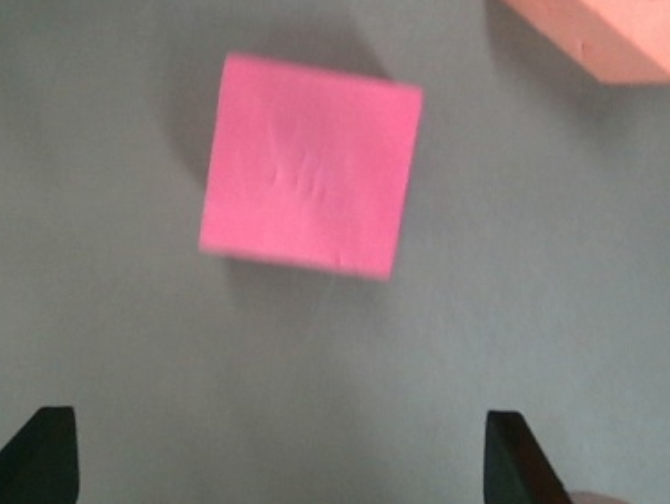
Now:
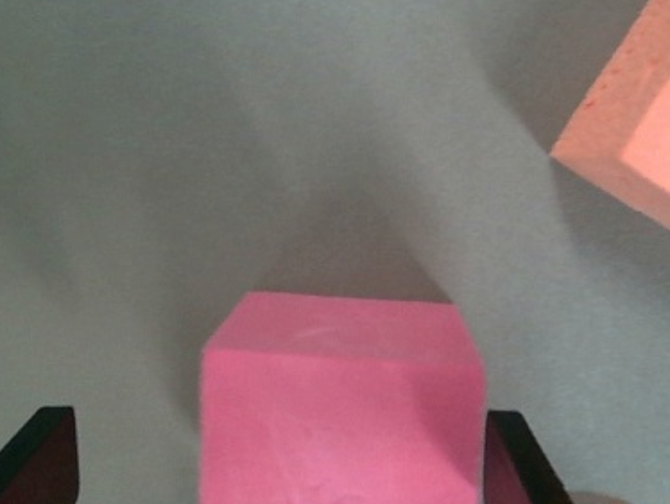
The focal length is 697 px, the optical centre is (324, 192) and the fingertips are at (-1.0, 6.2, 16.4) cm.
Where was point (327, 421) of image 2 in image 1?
[308, 119]
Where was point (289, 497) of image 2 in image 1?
[275, 170]
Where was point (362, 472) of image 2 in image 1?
[329, 158]
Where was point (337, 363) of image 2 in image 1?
[320, 79]
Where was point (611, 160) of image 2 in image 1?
out of view
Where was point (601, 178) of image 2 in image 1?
out of view
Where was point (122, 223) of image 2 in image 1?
out of view
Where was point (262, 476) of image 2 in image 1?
[256, 154]
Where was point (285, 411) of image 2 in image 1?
[277, 111]
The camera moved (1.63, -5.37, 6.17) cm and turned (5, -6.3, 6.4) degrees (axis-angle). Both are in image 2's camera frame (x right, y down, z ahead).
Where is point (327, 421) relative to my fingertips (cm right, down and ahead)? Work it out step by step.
In image 1: (308, 119)
Lens distortion: small
Without the rotation = (308, 119) rotated by (-5, 6.3, -6.4) degrees = (380, 178)
Parallax in y = 178 - 421 = -243 px
Pixels from centre = 178 - 192 = -14 px
Depth = (focal length * move down - pixels from centre * move ahead) / parallax = (697 * (-5.37) - (-14) * 6.17) / (-243) = (-3742.89 - (-86.38)) / (-243) = -3656.51 / (-243) = 15.0 cm
Right of the camera = (x - centre x) * depth / focal length = (327 - 324) * 15.0 / 697 = 0.1 cm
Down from the camera = (y - centre y) * depth / focal length = (421 - 192) * 15.0 / 697 = 4.9 cm
Offset = (right, down, depth) - fingertips = (0.1, 4.9, 15.0) - (-1.0, 6.2, 16.4) = (1.1, -1.3, -1.4) cm
Between the fingers? maybe
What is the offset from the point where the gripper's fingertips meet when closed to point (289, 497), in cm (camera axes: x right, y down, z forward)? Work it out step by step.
In image 1: (275, 170)
Lens distortion: small
Without the rotation = (275, 170) rotated by (-5, 6.3, -6.4) degrees = (353, 232)
Parallax in y = 232 - 497 = -265 px
Pixels from centre = 232 - 192 = 40 px
Depth = (focal length * move down - pixels from centre * move ahead) / parallax = (697 * (-5.37) - 40 * 6.17) / (-265) = (-3742.89 - 246.8) / (-265) = -3989.69 / (-265) = 15.1 cm
Right of the camera = (x - centre x) * depth / focal length = (289 - 324) * 15.1 / 697 = -0.8 cm
Down from the camera = (y - centre y) * depth / focal length = (497 - 192) * 15.1 / 697 = 6.6 cm
Offset = (right, down, depth) - fingertips = (-0.8, 6.6, 15.1) - (-1.0, 6.2, 16.4) = (0.2, 0.4, -1.3) cm
Between the fingers? yes
